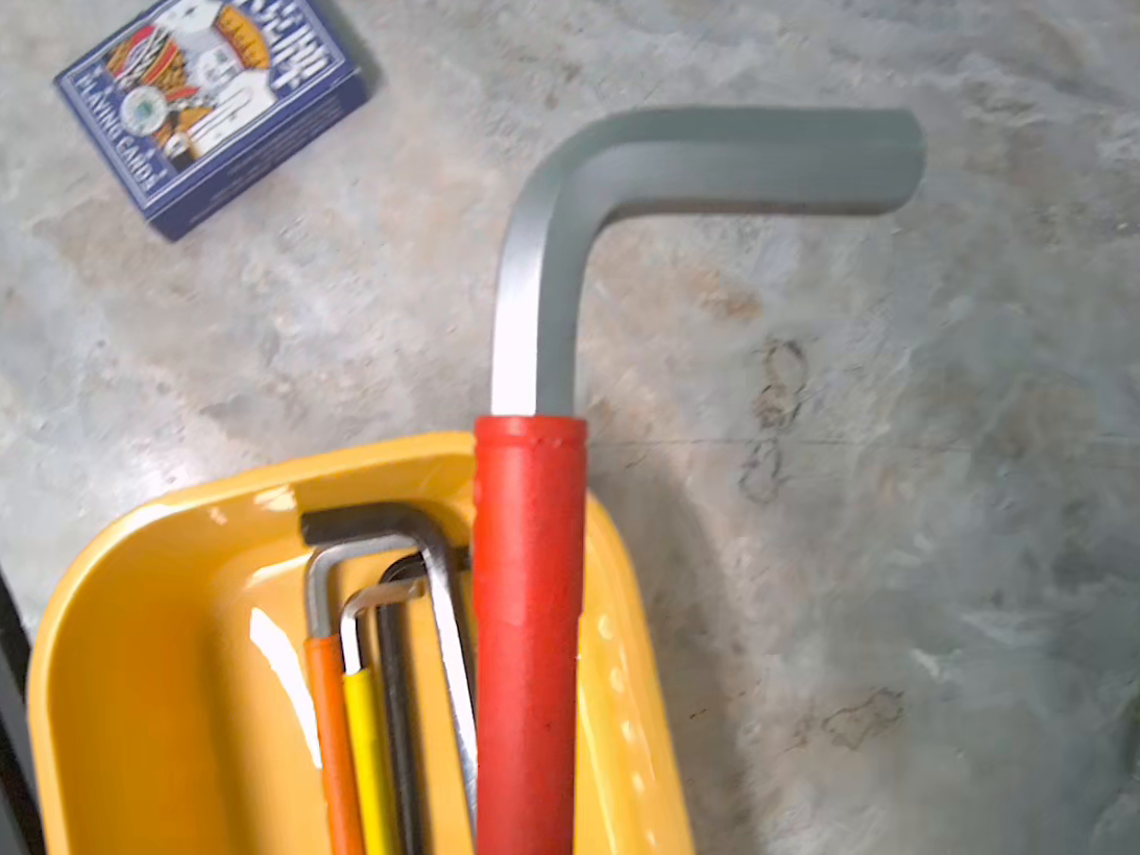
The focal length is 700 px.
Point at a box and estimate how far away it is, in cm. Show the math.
Pixel: (226, 74)
Edge pixels: (108, 163), (317, 10)
Size in the image = √((317 - 108)² + (163 - 10)²) = 259 px
True size ≈ 8.7 cm
Distance from the camera = focal length · true size / size in the image = 700 · 8.7 / 259 = 23.5 cm
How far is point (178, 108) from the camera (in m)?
0.239
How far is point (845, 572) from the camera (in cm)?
24.9
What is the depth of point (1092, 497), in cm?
24.9
